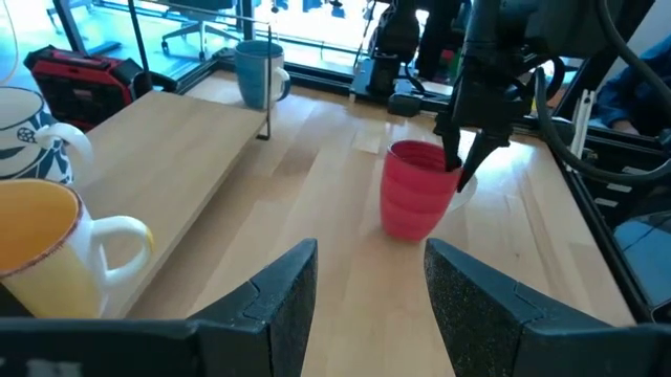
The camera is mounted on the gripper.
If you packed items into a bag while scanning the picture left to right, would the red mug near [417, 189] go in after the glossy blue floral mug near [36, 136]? Yes
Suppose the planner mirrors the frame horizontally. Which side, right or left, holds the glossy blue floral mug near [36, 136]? Right
